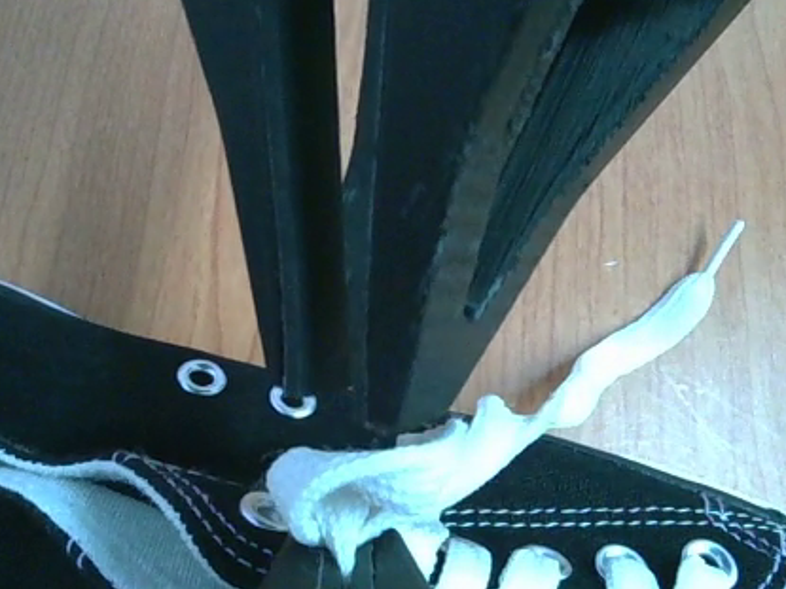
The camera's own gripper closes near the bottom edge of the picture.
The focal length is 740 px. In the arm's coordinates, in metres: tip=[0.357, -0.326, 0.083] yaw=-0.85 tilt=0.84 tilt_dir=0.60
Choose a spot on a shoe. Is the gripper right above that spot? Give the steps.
Shoe: at (65, 491)
Where the gripper would land: (347, 572)
Gap right in the picture ≈ -0.042 m
Gap up in the picture ≈ 0.013 m
Picture right, in the arm's axes = (cos(yaw), sin(yaw)) = (cos(-0.85), sin(-0.85)) = (0.660, -0.751)
Picture up, in the arm's axes = (-sin(yaw), cos(yaw)) = (0.751, 0.660)
Move = gap right × picture right + gap up × picture up = -0.042 × (0.660, -0.751) + 0.013 × (0.751, 0.660) = (-0.018, 0.040) m
Goal = tip + move = (0.357, -0.326) + (-0.018, 0.040) = (0.339, -0.286) m
Length of the move = √((-0.018)² + 0.040²) = 0.044 m
Lined up (within 0.02 m)? 0.044 ≥ 0.02, so no
